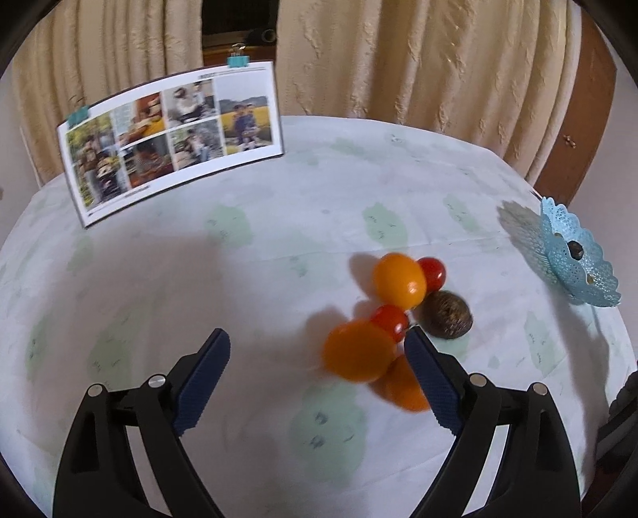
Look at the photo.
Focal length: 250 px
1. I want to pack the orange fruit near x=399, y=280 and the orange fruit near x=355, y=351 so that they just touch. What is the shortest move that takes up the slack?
3 cm.
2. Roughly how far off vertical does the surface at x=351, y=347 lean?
73 degrees.
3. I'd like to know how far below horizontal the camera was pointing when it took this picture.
49 degrees.
